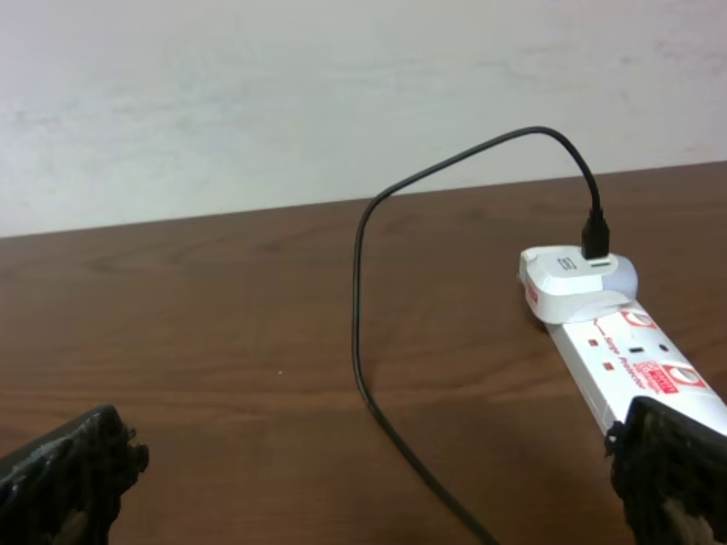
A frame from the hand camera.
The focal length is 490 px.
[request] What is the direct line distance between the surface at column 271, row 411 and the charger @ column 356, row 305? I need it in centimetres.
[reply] 11.9 cm
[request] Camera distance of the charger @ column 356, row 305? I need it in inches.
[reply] 16.1 in
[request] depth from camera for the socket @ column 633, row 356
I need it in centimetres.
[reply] 29.9 cm
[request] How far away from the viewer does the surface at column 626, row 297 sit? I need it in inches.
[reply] 12.8 in
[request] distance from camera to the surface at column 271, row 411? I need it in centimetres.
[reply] 32.7 cm
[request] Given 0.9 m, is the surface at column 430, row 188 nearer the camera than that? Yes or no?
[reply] Yes
